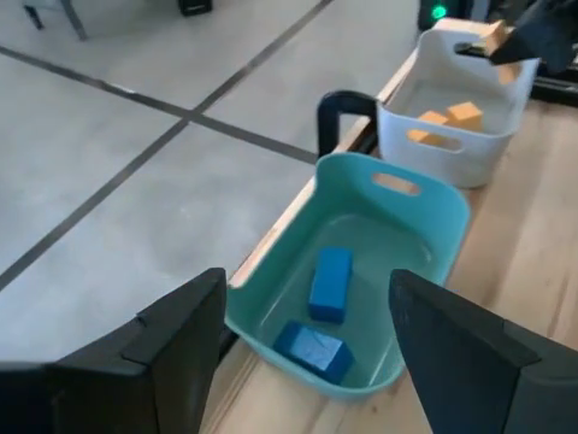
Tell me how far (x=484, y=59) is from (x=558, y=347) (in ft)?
1.72

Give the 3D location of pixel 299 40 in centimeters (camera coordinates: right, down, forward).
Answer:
(6.1, -109.1, 241.7)

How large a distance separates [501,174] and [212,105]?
1.83m

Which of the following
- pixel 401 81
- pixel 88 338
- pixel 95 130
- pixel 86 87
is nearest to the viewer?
pixel 401 81

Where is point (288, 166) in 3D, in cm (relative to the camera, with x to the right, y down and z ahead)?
(-0.4, -21.8, 171.2)

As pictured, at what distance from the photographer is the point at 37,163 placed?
1.91m

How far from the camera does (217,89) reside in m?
2.16

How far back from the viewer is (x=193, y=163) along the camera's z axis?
5.835ft

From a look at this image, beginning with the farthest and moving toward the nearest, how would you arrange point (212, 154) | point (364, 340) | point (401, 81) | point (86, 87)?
point (86, 87)
point (212, 154)
point (401, 81)
point (364, 340)

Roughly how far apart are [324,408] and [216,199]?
54.26 inches

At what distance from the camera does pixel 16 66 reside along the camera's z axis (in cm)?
263.0

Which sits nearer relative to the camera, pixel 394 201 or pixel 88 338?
pixel 394 201

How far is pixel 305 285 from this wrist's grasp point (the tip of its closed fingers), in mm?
268

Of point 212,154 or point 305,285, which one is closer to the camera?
point 305,285

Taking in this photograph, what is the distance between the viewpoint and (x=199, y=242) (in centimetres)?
148.8

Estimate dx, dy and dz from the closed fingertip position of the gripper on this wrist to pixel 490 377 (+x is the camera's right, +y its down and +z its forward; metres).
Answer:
(0.027, 0.007, -0.043)

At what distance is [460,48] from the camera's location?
0.51 metres

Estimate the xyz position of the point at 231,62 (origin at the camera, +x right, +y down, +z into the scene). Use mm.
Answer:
(-345, -929, 2337)

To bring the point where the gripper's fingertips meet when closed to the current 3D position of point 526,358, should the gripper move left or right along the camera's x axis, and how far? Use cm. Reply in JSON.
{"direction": "right", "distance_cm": 3.0}

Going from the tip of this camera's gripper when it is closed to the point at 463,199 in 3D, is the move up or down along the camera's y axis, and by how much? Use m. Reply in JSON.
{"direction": "up", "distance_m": 0.034}

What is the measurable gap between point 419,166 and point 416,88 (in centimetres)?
15.8

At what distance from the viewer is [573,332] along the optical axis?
32.3 centimetres

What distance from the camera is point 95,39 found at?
2754 mm

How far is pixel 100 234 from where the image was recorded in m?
1.56

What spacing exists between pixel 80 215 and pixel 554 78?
1.69m

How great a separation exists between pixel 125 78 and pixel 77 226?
1.16 meters

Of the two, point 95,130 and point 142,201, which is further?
point 95,130
